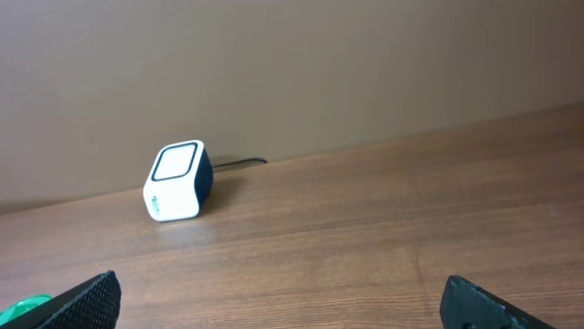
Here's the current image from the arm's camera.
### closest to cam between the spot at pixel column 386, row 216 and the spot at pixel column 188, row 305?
the spot at pixel column 188, row 305

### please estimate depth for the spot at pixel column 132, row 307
14.5 inches

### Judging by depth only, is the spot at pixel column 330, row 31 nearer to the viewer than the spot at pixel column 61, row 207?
yes

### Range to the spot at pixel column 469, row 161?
19.0 inches

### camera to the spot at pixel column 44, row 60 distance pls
22.8 inches

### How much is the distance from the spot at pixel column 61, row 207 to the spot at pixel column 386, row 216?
26.2 inches

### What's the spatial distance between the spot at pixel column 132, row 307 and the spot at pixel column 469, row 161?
18.8 inches

